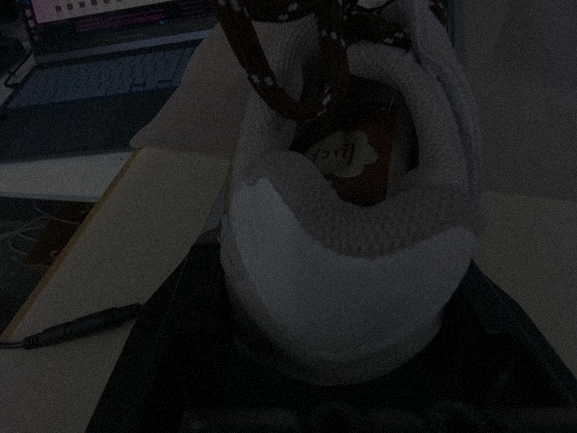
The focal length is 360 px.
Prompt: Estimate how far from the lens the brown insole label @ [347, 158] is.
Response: ~0.09m

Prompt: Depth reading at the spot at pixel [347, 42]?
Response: ~0.08m

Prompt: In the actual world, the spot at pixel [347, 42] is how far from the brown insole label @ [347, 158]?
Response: ~0.03m

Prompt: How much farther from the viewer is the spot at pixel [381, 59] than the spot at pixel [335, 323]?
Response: ~0.02m

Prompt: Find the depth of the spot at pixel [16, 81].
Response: ~0.52m

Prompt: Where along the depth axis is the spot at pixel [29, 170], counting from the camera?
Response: ~0.40m

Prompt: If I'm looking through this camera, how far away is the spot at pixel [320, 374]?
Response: ~0.07m

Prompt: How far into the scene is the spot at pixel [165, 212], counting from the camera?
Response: ~0.23m

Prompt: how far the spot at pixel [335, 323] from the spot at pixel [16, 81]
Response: ~0.65m

